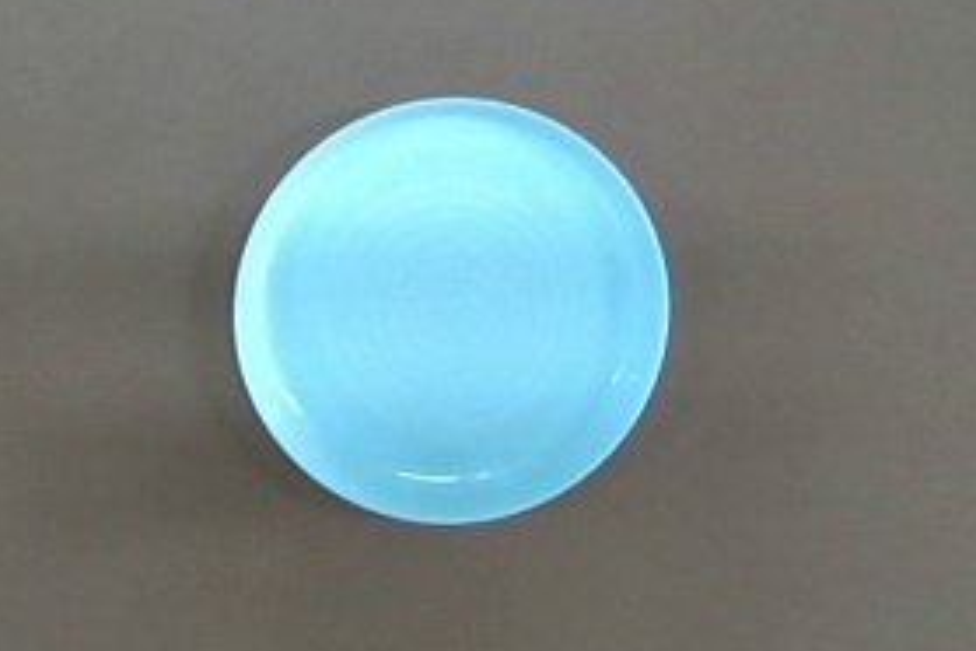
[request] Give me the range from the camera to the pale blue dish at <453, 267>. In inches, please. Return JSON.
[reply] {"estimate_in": 23}
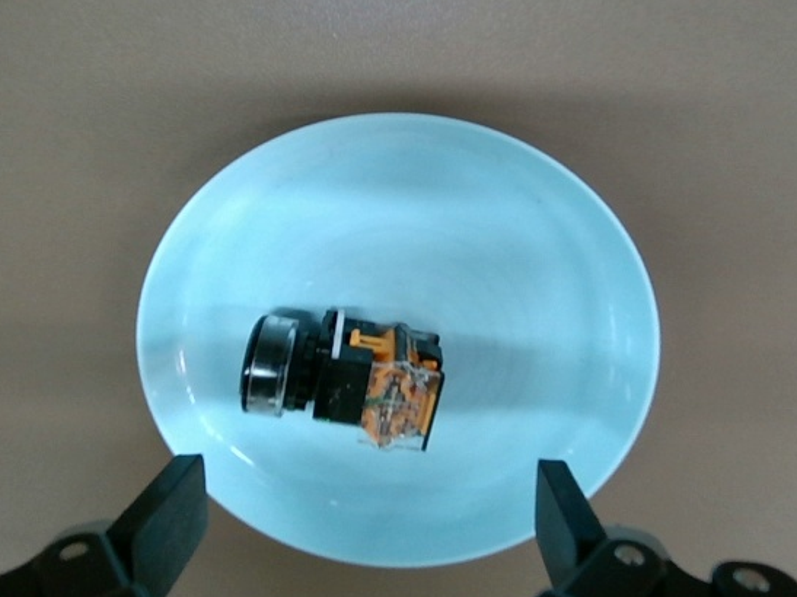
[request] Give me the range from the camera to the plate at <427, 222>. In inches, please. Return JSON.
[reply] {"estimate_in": 8}
